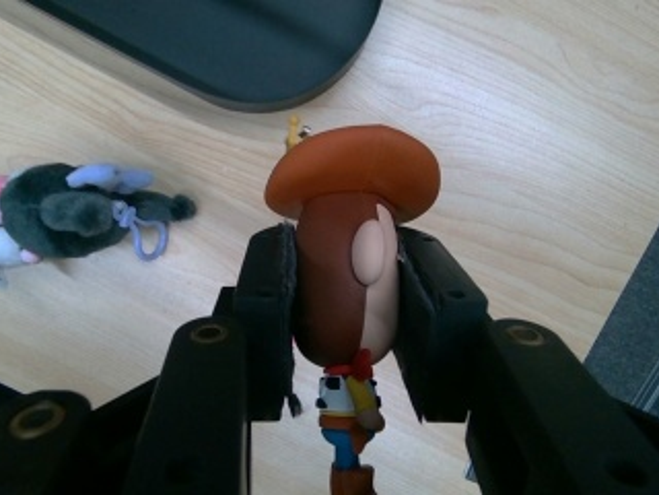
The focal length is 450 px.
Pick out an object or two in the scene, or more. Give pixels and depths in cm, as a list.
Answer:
- plush [64,213]: 19.9 cm

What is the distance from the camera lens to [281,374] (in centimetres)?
7.9

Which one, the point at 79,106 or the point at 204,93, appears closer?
the point at 204,93

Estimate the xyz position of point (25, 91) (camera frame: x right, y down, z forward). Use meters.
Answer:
(-0.194, -0.100, 0.274)

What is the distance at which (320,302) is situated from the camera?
0.288ft

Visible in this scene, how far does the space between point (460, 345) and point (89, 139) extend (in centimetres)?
28.1

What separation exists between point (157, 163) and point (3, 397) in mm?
194

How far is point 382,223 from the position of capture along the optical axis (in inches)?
3.64

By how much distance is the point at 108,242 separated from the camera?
0.811 feet

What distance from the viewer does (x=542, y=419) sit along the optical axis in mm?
56

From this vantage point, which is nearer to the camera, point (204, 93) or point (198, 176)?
point (204, 93)

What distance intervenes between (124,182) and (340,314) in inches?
7.97

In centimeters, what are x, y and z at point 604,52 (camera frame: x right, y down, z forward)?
(17.6, -12.5, 29.6)

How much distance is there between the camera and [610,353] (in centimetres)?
104.9

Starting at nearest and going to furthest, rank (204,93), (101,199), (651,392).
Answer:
(101,199) < (204,93) < (651,392)

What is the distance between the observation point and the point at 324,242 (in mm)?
91

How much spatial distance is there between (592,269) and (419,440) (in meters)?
0.164

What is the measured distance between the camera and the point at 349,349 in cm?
8.5
